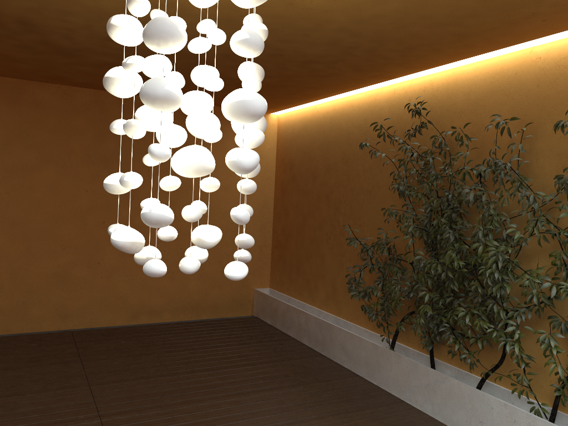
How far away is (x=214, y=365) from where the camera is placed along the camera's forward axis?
5.07 m

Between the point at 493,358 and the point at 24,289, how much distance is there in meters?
5.16

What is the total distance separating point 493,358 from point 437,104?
2241 mm

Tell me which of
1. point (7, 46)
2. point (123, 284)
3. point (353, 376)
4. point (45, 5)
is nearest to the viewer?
point (45, 5)

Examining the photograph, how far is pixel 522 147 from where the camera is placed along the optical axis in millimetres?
3562

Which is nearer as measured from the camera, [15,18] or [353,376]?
[15,18]

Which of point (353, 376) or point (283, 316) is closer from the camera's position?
point (353, 376)

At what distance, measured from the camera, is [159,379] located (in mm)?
4626

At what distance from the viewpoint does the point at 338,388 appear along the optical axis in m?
4.64

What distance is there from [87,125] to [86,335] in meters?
2.56

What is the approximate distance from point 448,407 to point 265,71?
3.42m

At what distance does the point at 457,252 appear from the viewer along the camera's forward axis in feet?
13.0

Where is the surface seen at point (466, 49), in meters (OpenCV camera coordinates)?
(1.41, -1.27, 3.81)

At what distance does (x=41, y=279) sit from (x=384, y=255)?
4.09m

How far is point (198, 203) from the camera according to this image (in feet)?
7.04

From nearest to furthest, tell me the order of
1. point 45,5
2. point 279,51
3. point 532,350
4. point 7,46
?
point 45,5 < point 532,350 < point 279,51 < point 7,46

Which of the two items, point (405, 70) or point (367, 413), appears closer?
point (367, 413)

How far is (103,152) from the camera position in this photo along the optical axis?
6.21m

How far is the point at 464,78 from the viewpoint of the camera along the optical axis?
4234 mm

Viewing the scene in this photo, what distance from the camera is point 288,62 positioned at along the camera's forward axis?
446 cm

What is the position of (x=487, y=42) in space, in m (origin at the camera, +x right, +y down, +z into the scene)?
(1.50, -1.26, 3.63)

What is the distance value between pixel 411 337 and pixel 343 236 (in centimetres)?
150

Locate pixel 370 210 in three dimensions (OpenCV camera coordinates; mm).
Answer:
(939, -27, 5320)
